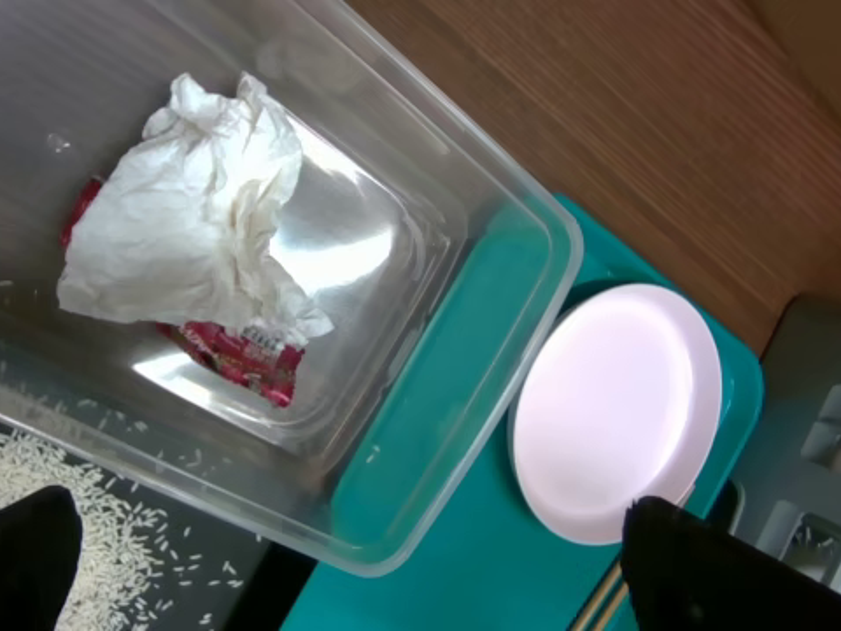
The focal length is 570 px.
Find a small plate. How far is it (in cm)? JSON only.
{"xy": [619, 405], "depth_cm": 41.6}
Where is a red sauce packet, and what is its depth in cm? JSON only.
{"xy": [249, 358], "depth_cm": 27.5}
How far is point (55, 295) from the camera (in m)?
0.28
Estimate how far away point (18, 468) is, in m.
0.28
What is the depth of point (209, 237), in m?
0.26
